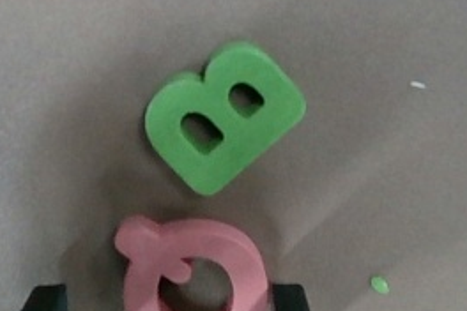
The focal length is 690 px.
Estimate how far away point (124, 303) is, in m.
0.160
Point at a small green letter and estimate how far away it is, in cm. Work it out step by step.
Position in the image: (211, 126)
Edge pixels: (167, 160), (275, 64)
Span in the image = √((275 - 167)² + (160 - 64)²) = 144 px
True span ≈ 3.1 cm
Depth = focal length × true span / span in the image = 690 × 3.1 / 144 = 14.9 cm
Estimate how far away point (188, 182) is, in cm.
14.6
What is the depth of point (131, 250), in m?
0.150
